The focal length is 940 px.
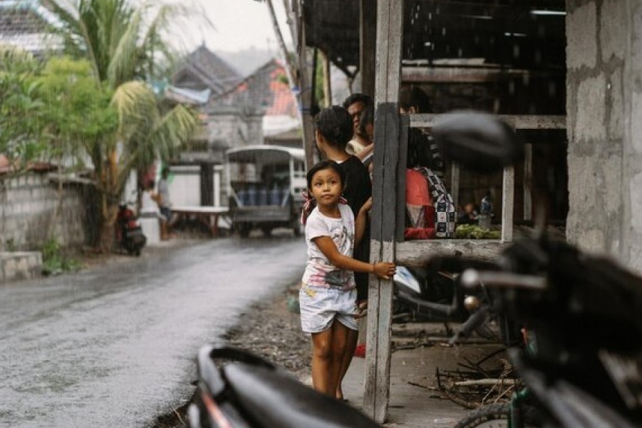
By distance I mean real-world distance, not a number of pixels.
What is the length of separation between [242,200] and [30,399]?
2099cm

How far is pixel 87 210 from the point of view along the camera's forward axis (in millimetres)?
21886

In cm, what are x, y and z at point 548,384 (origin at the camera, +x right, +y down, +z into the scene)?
(46, 34, 192)

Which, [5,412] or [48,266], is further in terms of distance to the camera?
[48,266]

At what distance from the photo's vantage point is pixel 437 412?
585 centimetres

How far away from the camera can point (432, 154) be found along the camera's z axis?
243 inches

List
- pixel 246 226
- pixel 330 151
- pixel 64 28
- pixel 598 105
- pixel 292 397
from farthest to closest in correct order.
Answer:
pixel 246 226
pixel 64 28
pixel 330 151
pixel 598 105
pixel 292 397

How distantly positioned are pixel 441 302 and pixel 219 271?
8723 millimetres

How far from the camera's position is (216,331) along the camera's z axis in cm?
953

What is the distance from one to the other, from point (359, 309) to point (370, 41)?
3599 millimetres

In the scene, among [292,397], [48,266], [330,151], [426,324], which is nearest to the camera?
[292,397]

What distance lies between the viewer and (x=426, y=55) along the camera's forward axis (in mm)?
10579

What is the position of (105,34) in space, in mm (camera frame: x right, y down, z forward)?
(-4591, -3815, 19931)

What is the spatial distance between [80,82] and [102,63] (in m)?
2.77

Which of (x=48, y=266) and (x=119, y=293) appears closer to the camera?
(x=119, y=293)

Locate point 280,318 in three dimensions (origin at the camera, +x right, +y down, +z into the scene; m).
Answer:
(-0.46, 1.18, 10.69)

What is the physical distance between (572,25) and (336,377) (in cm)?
246

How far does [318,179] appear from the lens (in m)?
5.29

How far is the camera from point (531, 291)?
6.30 ft

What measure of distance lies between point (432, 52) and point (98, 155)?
38.0 ft

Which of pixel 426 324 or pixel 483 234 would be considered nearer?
pixel 483 234

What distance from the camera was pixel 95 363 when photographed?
7.63m

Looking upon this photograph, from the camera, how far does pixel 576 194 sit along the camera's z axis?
5.02 metres
